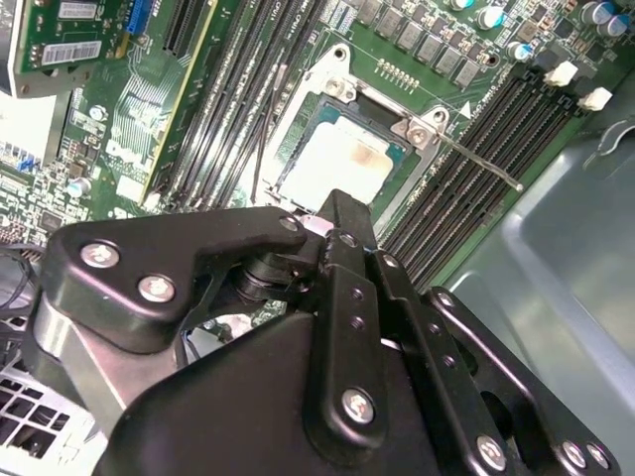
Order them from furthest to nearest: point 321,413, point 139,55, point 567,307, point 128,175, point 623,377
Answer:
point 128,175, point 139,55, point 567,307, point 623,377, point 321,413

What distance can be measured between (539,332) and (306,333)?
12.4 cm

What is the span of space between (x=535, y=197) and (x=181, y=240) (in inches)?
7.41

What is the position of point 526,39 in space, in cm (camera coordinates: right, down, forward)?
(9.3, -8.7, 17.2)

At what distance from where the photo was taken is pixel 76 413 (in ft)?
0.804

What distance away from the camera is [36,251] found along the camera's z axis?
0.786 ft

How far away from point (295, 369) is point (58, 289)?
4.4cm

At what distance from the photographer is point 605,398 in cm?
12.5

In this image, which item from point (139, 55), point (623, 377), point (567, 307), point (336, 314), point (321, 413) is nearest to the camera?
point (321, 413)

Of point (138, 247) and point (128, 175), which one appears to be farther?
point (128, 175)

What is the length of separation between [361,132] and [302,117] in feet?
0.101

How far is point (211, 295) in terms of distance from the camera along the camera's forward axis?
0.104 m

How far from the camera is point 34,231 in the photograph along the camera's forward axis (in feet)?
0.769

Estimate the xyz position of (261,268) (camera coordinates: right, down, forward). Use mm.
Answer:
(-15, 9, 108)

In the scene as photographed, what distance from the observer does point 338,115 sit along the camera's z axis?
7.41 inches

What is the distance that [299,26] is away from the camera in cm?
17.6

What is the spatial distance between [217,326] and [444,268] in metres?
0.152

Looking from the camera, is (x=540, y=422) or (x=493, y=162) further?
(x=493, y=162)

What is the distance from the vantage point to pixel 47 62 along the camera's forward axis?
13.2 centimetres

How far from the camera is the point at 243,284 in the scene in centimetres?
11.1

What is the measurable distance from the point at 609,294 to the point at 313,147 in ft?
0.449

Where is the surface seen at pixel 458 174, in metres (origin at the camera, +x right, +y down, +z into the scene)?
(0.074, -0.032, 0.204)

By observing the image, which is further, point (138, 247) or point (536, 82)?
point (536, 82)
